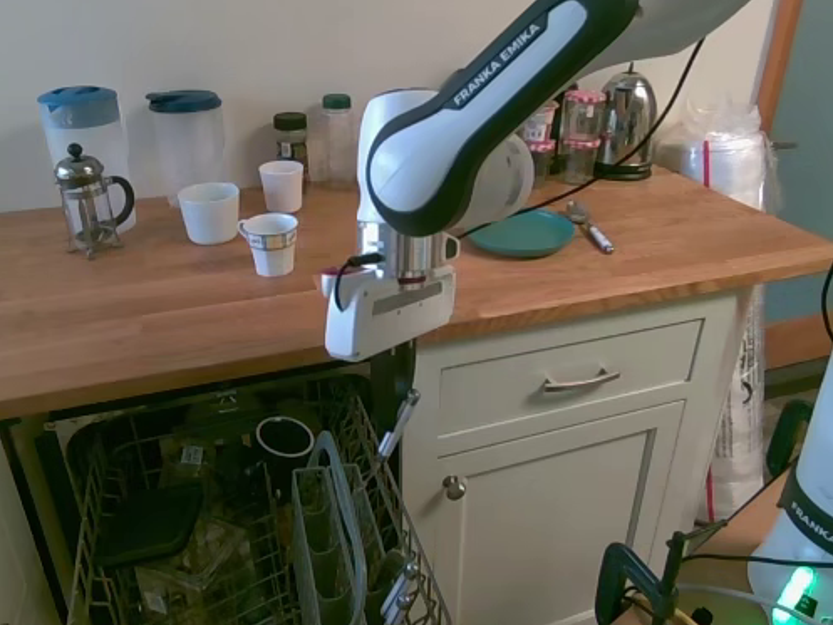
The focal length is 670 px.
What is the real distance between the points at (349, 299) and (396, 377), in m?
0.129
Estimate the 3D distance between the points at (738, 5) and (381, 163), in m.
0.288
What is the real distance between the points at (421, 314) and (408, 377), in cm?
7.1
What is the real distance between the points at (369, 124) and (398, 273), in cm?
15.0
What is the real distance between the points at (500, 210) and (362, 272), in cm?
14.4
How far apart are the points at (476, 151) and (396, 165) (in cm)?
6.5
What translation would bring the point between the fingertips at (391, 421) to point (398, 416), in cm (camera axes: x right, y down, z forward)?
0.7, -0.5, 0.1
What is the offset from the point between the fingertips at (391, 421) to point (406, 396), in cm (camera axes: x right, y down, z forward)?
1.6, -2.7, 0.0
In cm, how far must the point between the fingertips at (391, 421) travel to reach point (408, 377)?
5.1
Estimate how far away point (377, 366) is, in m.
0.694
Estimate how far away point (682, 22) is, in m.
0.481
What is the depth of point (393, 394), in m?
0.699
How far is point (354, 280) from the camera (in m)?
0.628
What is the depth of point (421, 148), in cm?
52.2
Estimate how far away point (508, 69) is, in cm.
49.3
